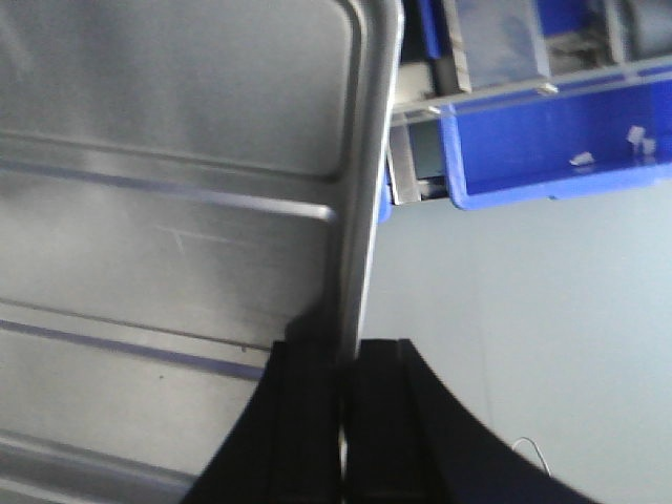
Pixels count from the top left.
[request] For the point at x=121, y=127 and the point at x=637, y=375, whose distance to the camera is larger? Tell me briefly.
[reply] That would be the point at x=637, y=375.
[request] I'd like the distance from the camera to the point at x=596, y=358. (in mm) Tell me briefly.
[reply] Somewhere near 904 millimeters.
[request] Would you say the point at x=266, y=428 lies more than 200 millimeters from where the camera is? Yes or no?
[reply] no
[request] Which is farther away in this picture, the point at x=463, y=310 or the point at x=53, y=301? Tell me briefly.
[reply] That would be the point at x=463, y=310.
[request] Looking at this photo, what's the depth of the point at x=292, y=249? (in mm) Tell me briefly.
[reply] 122 millimeters from the camera.
